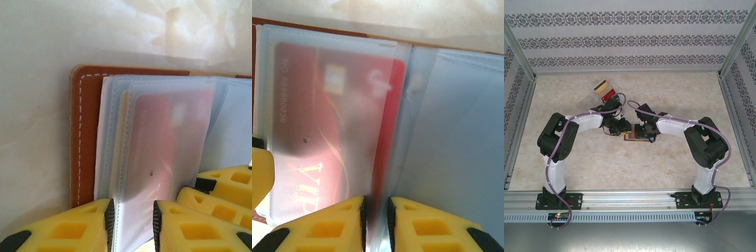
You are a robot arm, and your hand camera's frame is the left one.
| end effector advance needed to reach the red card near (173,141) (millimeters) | 23 |
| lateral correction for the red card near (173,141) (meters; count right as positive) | 0.020 |
